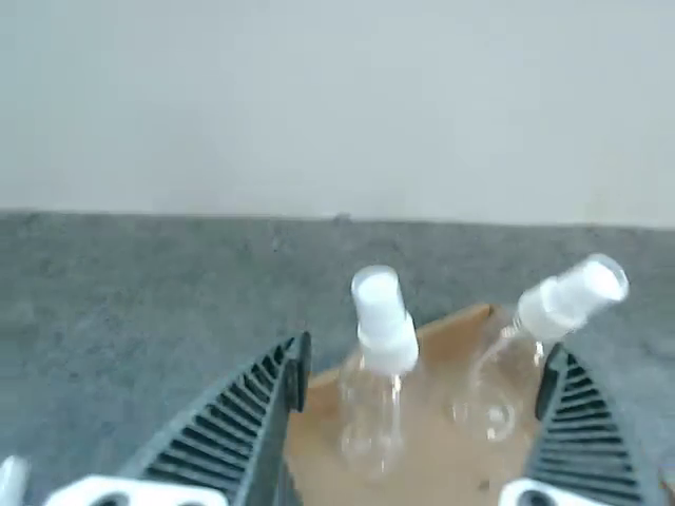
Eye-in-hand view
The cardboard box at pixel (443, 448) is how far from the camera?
About 0.274 m.
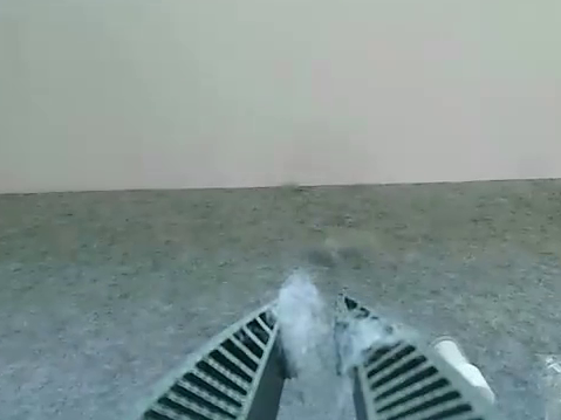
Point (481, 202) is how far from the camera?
About 0.429 m.
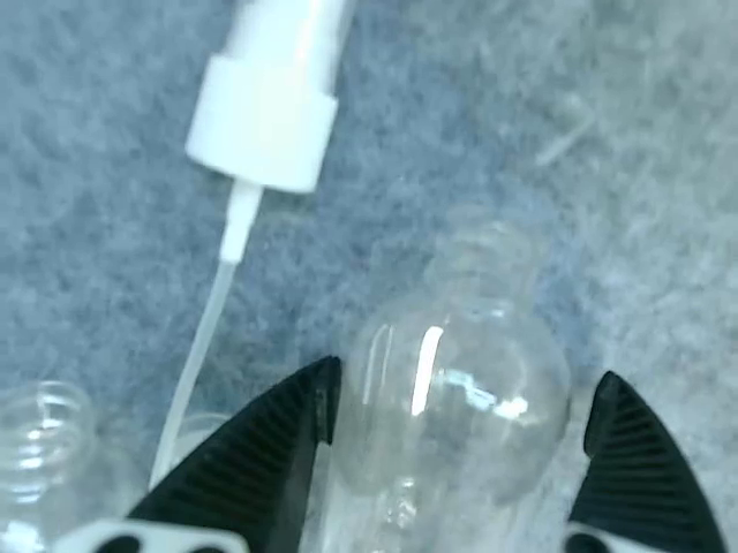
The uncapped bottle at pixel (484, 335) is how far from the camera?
About 0.113 m.
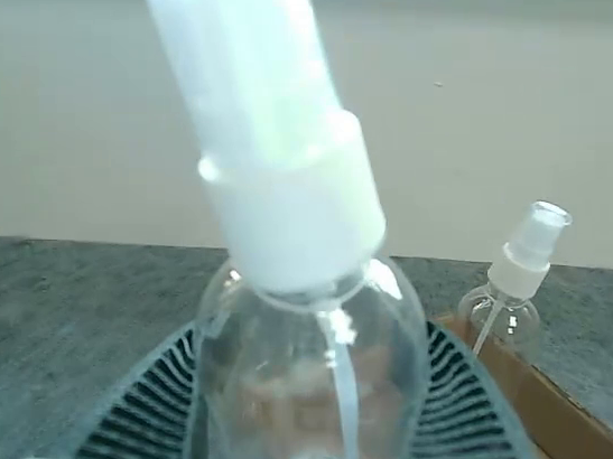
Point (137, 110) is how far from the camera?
About 0.393 m.
